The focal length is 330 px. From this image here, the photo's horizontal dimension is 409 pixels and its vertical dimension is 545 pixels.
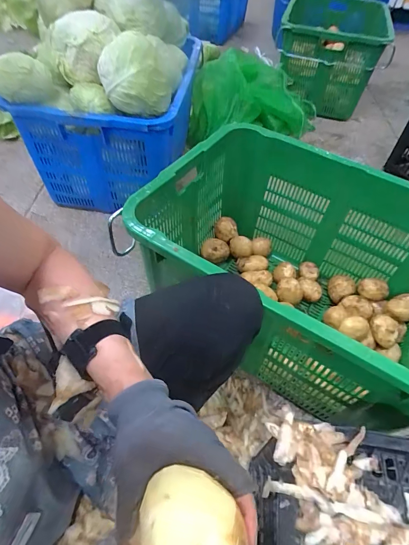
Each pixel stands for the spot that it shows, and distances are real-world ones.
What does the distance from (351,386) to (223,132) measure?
683 mm

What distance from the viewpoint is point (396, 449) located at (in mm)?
450

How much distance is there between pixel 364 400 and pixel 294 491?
0.229 meters

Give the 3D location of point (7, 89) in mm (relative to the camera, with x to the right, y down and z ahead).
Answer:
(-498, -462, 835)

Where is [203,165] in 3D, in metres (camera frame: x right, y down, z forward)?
(-0.003, -0.266, 0.823)

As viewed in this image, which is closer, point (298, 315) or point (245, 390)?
point (298, 315)

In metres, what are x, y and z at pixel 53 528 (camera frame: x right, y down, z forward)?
(-0.175, 0.296, 0.382)

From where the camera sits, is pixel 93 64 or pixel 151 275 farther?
pixel 93 64

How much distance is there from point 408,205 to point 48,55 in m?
0.974

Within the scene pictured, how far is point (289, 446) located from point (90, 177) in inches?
35.90

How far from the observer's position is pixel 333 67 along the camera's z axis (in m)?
1.886

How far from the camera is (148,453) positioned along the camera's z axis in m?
0.243

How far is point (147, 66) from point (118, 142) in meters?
0.209

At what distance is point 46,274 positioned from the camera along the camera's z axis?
34.5 centimetres

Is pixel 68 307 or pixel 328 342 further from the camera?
pixel 328 342

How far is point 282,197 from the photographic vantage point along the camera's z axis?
947 mm

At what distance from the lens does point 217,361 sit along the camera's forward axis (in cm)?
41.9

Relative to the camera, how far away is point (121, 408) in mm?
274

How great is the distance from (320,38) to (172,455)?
2.292m

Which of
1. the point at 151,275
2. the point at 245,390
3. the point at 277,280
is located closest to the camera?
the point at 151,275

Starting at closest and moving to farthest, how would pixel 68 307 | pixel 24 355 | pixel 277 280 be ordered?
pixel 68 307, pixel 24 355, pixel 277 280

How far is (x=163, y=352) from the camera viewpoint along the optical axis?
422 mm

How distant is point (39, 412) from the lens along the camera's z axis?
0.396 meters
